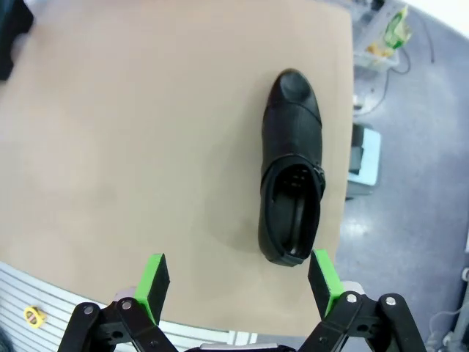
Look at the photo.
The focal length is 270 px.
I need the width of the shoe at pixel (293, 187). -> About 2.9 in
Tell me the distance from the viewpoint to the shoe at pixel (293, 187). -> About 12.6 in
